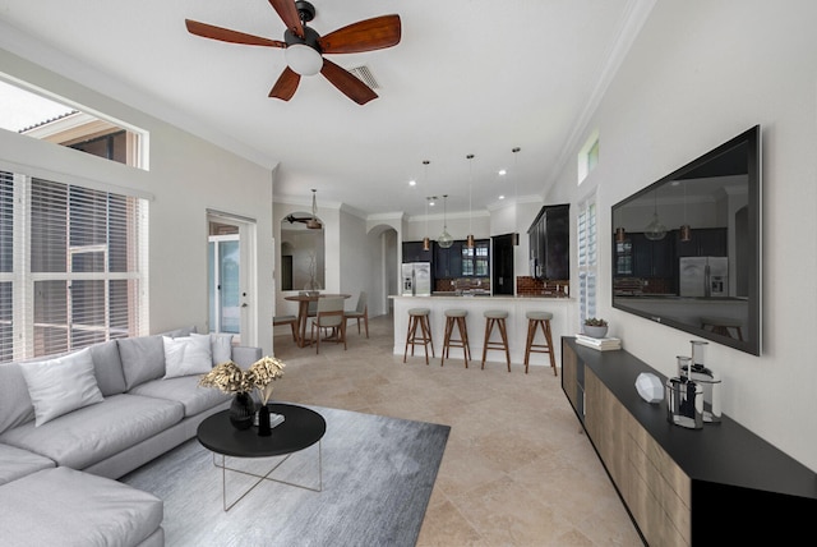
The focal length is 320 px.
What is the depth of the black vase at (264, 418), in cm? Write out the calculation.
Edge pixels: (263, 404), (265, 436)
Actual size ≈ 19.3 cm
Size in pixels = √((265 − 263)² + (436 − 404)²) = 32 px
Distance = focal length × actual size / size in pixels = 320 × 19.3 / 32 = 193.0 cm
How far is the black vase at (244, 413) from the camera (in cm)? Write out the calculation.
Edge pixels: (242, 391), (242, 430)
Actual size ≈ 23.9 cm
Size in pixels = 430 − 391 = 39 px
Distance = focal length × actual size / size in pixels = 320 × 23.9 / 39 = 196.1 cm
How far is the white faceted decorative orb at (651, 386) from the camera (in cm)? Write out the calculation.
Edge pixels: (649, 372), (649, 403)
Actual size ≈ 14.9 cm
Size in pixels = 403 − 372 = 31 px
Distance = focal length × actual size / size in pixels = 320 × 14.9 / 31 = 153.8 cm
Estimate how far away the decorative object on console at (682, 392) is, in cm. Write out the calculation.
Edge pixels: (682, 356), (686, 428)
Actual size ≈ 30.2 cm
Size in pixels = √((686 − 682)² + (428 − 356)²) = 72 px
Distance = focal length × actual size / size in pixels = 320 × 30.2 / 72 = 134.2 cm
